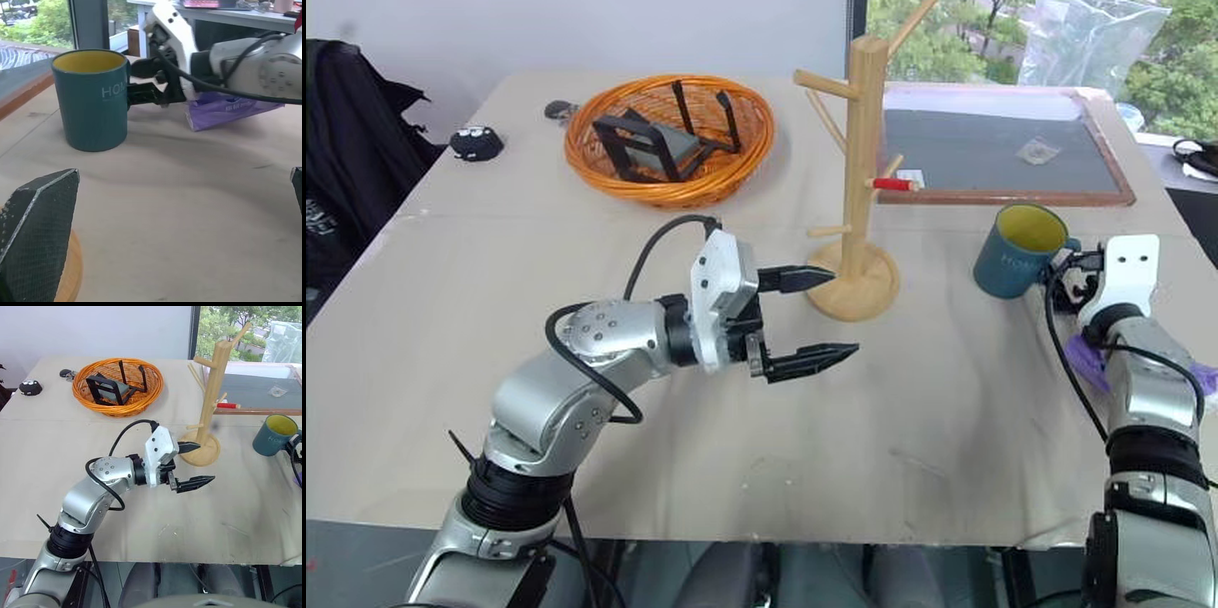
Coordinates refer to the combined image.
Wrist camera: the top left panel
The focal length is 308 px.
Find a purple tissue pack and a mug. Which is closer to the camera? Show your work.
Purple tissue pack: at (229, 108), depth ≈ 37.1 cm
Mug: at (92, 97), depth ≈ 30.5 cm
Compare the depths: 30.5 < 37.1
Answer: mug
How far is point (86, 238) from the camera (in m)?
0.238
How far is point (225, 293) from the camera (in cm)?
20.5
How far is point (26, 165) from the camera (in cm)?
31.9
